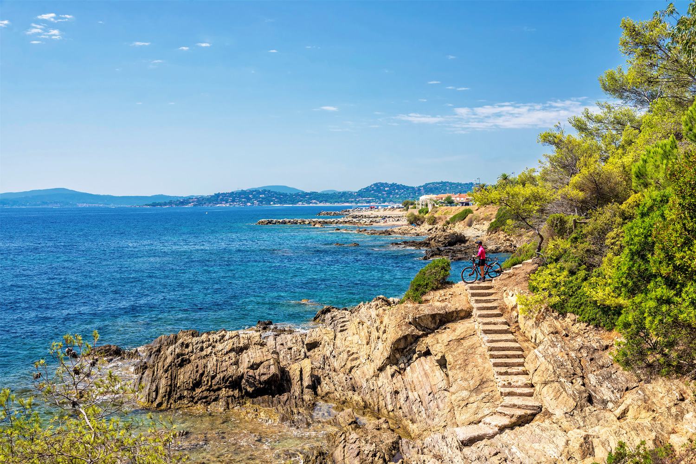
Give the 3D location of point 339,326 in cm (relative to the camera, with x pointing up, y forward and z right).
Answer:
(-504, 2214, -43)

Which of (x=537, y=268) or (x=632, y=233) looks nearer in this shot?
(x=632, y=233)

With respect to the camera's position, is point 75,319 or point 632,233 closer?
point 632,233

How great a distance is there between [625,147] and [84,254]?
7387cm

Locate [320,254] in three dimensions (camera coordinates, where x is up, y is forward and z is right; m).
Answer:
(-3.36, 61.88, -4.12)

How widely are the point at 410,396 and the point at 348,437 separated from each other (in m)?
3.44

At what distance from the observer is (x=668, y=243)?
36.2 ft

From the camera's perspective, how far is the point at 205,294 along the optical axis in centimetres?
3822

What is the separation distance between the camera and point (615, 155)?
67.7ft

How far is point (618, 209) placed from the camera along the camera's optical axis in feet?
53.0

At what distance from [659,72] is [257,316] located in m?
27.4

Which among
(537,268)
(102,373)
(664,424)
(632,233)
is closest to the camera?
(664,424)

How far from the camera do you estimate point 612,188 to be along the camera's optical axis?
61.5ft

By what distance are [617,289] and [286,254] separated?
53228 millimetres

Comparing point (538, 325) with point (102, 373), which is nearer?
point (538, 325)

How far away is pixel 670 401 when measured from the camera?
421 inches

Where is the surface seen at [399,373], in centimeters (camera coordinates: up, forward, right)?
(-590, 1731, 214)

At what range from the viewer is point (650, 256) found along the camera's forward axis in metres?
11.7

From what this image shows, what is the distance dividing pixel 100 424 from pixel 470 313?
1389 cm

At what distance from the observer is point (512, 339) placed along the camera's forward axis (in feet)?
51.0

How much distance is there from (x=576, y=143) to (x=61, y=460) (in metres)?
24.8

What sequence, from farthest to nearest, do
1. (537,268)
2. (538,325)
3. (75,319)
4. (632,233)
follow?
1. (75,319)
2. (537,268)
3. (538,325)
4. (632,233)

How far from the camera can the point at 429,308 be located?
697 inches
